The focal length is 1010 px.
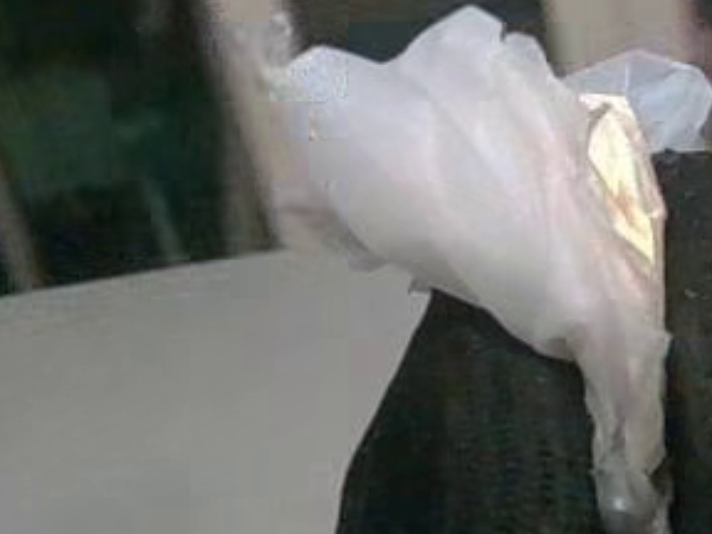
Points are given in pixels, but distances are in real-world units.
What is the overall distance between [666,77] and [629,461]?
44 mm

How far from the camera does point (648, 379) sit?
0.066 m

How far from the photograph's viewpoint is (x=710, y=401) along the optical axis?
0.200ft

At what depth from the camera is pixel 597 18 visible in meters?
0.857

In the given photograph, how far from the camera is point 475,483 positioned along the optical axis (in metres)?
0.062

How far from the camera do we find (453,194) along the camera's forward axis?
69mm

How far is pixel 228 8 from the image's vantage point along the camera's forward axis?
2.927 feet

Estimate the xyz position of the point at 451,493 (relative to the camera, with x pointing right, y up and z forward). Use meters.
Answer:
(0.006, -0.014, 0.062)

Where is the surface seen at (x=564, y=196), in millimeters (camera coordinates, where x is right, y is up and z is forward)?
(15, 5, 69)

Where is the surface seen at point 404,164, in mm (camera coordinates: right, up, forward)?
(4, 7, 71)

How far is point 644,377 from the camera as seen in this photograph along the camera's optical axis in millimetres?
66

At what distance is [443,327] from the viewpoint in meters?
0.073

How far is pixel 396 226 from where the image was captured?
7.1cm
